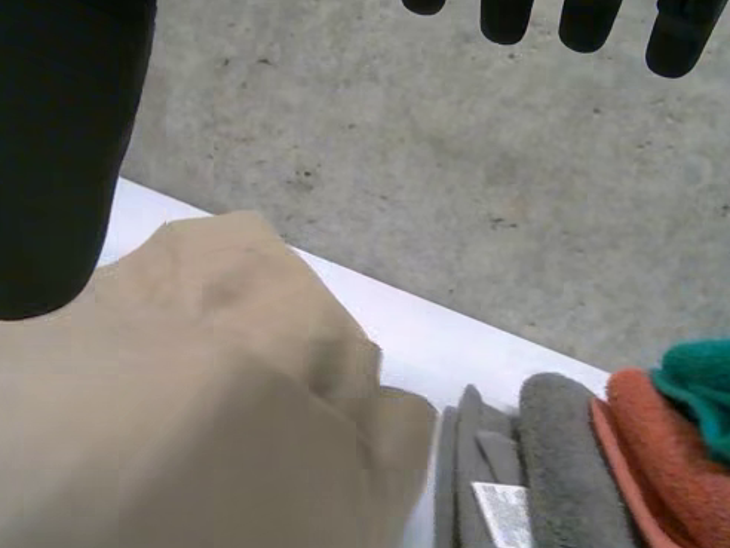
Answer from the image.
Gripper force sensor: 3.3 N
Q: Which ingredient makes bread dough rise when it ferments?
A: Yeast
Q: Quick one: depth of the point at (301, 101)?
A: 580mm
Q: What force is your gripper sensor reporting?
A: 3.3 N
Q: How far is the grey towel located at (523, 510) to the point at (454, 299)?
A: 344mm
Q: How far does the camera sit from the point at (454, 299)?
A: 628mm
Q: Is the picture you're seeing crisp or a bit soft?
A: A bit soft
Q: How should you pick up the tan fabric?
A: Pinch a raised fold gently and lift slowly so it doesn't snag or drag other items along.
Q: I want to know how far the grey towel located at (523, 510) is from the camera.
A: 297mm
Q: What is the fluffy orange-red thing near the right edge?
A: A folded towel or cloth
